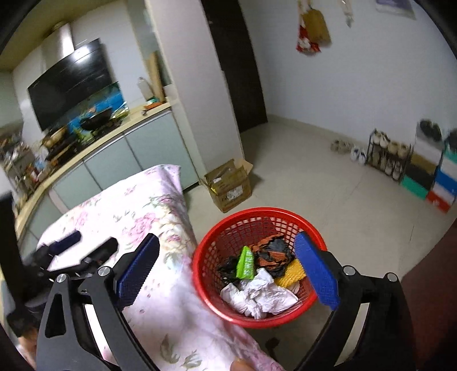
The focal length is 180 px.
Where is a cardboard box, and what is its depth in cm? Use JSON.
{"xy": [228, 185], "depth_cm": 115.5}
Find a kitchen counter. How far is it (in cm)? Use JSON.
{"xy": [85, 154], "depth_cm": 91.4}
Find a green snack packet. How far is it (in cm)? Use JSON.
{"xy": [246, 262], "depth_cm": 26.8}
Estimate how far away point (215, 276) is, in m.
0.29
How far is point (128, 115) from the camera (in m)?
1.33
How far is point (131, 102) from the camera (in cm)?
136.3
